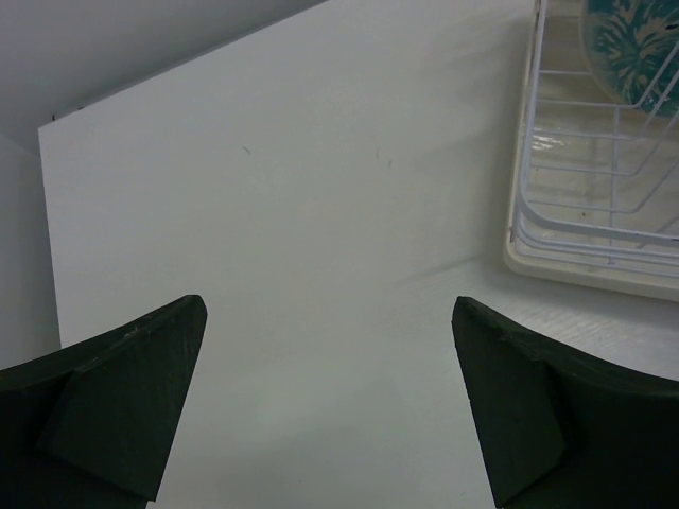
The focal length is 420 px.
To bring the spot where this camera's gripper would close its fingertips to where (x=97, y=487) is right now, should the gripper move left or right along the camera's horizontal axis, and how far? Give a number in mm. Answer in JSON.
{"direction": "left", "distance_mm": 46}

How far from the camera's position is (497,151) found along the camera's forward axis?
37.3 centimetres

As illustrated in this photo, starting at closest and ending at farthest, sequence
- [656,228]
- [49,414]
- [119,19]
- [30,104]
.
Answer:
[49,414] → [656,228] → [119,19] → [30,104]

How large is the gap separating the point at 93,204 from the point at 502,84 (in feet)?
1.421

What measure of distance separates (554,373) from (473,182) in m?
0.311

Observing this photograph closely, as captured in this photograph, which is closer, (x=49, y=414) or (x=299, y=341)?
(x=49, y=414)

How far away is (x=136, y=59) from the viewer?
20.37 inches

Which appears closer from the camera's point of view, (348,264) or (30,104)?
(348,264)

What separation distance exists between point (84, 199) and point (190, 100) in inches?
6.19

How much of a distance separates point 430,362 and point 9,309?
464mm

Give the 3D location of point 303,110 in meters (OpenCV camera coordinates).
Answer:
(-0.040, -0.153, 0.425)

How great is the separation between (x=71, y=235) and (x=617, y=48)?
1.698 ft

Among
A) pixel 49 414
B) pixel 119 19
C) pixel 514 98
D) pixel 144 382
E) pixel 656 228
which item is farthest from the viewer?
pixel 119 19

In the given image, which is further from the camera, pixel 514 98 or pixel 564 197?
pixel 514 98

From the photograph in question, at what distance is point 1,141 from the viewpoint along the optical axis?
54.5cm

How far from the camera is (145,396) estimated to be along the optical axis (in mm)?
107

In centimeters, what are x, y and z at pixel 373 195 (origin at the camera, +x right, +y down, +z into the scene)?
(2.9, -5.9, 38.1)

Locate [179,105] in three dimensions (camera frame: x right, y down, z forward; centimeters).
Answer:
(-18.1, -17.1, 45.7)

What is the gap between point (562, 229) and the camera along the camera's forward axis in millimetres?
214

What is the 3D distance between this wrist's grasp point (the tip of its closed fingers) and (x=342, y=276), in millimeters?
212

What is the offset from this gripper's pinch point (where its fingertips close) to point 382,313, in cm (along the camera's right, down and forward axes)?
(3.9, 2.8, 19.6)

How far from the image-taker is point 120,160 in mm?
448

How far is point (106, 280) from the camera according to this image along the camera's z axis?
404mm

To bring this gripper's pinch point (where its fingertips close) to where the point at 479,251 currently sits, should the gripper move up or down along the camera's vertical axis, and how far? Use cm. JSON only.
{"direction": "up", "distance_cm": 2.3}

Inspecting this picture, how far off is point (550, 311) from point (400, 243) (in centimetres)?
13.1

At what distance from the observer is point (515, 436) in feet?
0.319

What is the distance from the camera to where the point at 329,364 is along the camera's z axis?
340 mm
